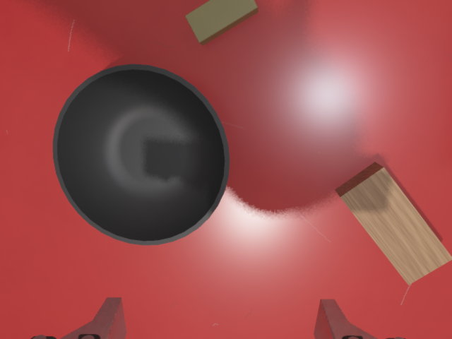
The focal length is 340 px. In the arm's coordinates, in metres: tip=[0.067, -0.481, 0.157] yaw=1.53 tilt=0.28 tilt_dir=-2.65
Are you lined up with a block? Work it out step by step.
Block: pixel (393, 223)
Spot straight below the gripper: (242, 219)
Gap right in the image ≈ 0.093 m
Gap up in the image ≈ 0.010 m
Image right, in the arm's axes = (cos(yaw), sin(yaw)) = (cos(1.53), sin(1.53)) = (0.041, 0.999)
Image up, in the arm's axes = (-sin(yaw), cos(yaw)) = (-0.999, 0.041)
Move = gap right * image right + gap up * image up = 0.093 * (0.041, 0.999) + 0.010 * (-0.999, 0.041) = (-0.006, 0.093) m
Goal = tip + move = (0.067, -0.481) + (-0.006, 0.093) = (0.061, -0.388) m
Length of the move = sqrt((-0.006)^2 + 0.093^2) = 0.093 m
Lined up (within 0.02 m)? 0.093 >= 0.02, so no
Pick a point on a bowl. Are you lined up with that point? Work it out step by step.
Bowl: pixel (140, 155)
Spot straight below the gripper: (242, 219)
Gap right in the image ≈ -0.071 m
Gap up in the image ≈ 0.043 m
Image right, in the arm's axes = (cos(yaw), sin(yaw)) = (cos(1.53), sin(1.53)) = (0.041, 0.999)
Image up, in the arm's axes = (-sin(yaw), cos(yaw)) = (-0.999, 0.041)
Move = gap right * image right + gap up * image up = -0.071 * (0.041, 0.999) + 0.043 * (-0.999, 0.041) = (-0.046, -0.069) m
Goal = tip + move = (0.067, -0.481) + (-0.046, -0.069) = (0.021, -0.550) m
Length of the move = sqrt((-0.046)^2 + (-0.069)^2) = 0.083 m
Lined up (within 0.02 m)? 0.083 >= 0.02, so no
